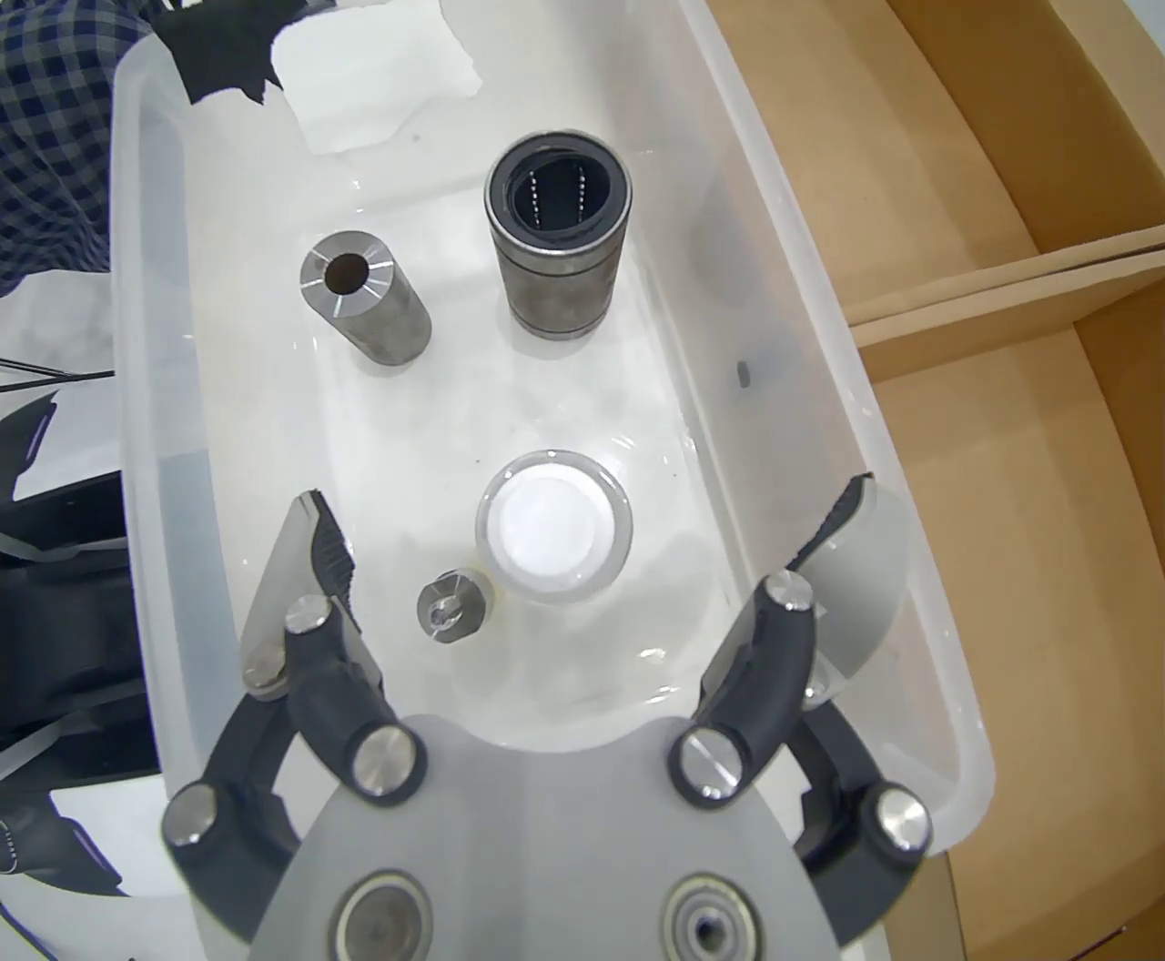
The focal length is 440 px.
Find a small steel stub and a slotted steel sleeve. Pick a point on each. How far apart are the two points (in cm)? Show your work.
Small steel stub: at (452, 605), depth ≈ 15.0 cm
Slotted steel sleeve: at (365, 297), depth ≈ 16.6 cm
Gap across the image ≈ 11.9 cm
Depth gap = 16.6 − 15.0 = 1.6 cm
Straight-line distance = √(gap across the image² + depth gap²) = √(11.9² + 1.6²) = 12.0 cm
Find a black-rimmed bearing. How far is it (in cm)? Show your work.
Location: (556, 245)
Opposite edges: (496, 249), (628, 218)
Span in pixels = √((628 − 496)² + (249 − 218)²) = 136 px
Actual span ≈ 4.7 cm
Distance from the camera = focal length × actual span / span in pixels = 440 × 4.7 / 136 = 15.2 cm
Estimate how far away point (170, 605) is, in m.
0.104
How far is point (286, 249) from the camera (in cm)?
22.3
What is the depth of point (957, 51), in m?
0.214
